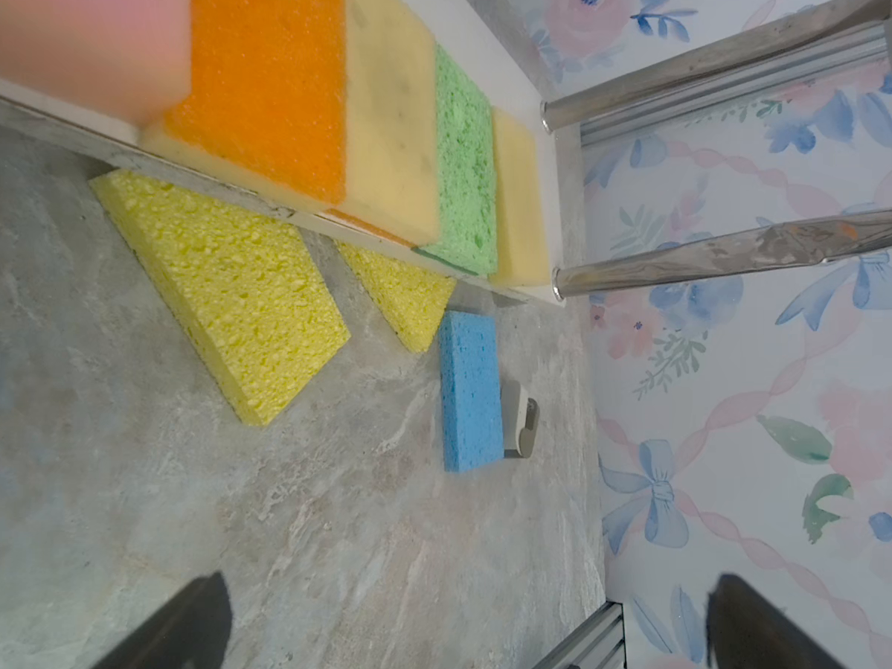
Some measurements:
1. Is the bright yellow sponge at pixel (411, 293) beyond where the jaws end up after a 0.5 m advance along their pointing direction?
no
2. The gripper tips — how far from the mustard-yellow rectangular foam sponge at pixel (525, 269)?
0.280 m.
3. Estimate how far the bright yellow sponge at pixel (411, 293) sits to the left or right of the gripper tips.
That's 0.040 m left.
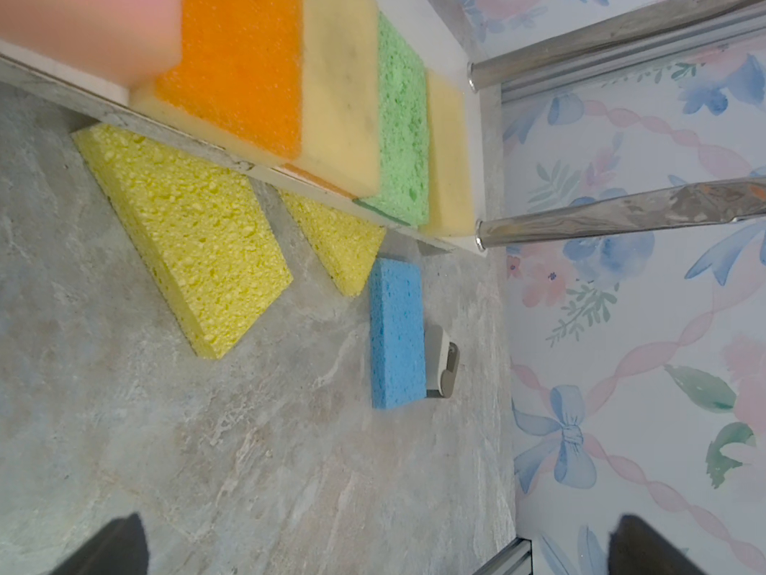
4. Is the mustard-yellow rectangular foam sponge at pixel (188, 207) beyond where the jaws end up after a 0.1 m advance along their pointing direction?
yes
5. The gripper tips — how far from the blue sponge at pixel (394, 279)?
0.342 m.
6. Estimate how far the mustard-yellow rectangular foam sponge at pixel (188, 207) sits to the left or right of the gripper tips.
That's 0.097 m left.
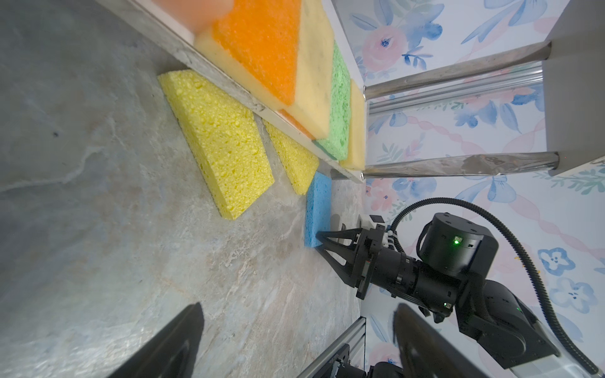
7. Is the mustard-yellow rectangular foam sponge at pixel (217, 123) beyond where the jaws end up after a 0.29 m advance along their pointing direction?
no
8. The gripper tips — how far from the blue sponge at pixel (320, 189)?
0.288 m.
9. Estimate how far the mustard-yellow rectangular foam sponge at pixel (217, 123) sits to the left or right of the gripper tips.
That's 0.071 m left.
